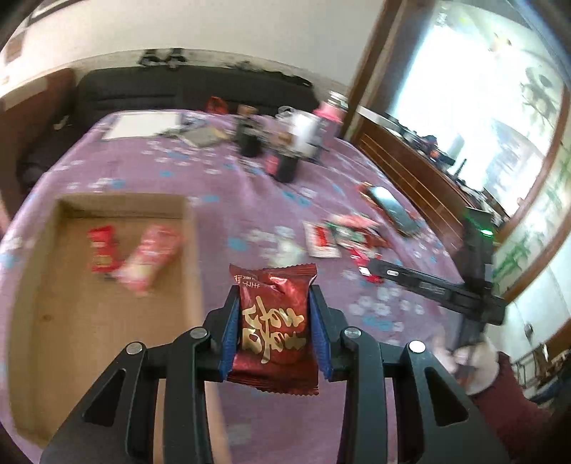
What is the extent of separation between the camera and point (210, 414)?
110 mm

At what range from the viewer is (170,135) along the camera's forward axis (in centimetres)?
44.0

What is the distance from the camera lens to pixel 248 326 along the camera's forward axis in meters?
0.101

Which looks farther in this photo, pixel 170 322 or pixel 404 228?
pixel 404 228

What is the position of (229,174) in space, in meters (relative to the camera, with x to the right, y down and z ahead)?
(-0.082, -0.108, 0.383)

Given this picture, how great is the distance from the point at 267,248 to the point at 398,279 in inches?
6.58

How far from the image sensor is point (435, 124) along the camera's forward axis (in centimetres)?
100.8

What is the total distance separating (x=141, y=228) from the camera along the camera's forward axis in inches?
9.47

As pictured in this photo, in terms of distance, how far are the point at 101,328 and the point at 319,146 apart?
1.785 feet

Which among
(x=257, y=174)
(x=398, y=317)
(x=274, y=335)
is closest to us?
(x=274, y=335)

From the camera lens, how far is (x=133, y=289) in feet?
0.611

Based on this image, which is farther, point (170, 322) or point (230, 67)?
point (230, 67)

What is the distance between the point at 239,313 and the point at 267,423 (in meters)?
0.131

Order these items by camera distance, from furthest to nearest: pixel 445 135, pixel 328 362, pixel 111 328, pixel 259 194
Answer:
pixel 445 135
pixel 259 194
pixel 111 328
pixel 328 362

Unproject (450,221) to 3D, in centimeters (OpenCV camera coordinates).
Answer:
(82.4, -6.0, 79.0)

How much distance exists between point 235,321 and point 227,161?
0.377m

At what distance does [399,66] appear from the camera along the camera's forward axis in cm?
104.8

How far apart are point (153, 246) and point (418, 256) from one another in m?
0.469

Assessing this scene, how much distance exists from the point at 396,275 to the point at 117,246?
0.317 meters

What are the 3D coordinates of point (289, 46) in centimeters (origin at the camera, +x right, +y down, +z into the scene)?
(11.1, -141.8, 121.4)

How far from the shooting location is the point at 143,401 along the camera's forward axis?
0.153ft

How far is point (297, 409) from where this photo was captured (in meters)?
0.155
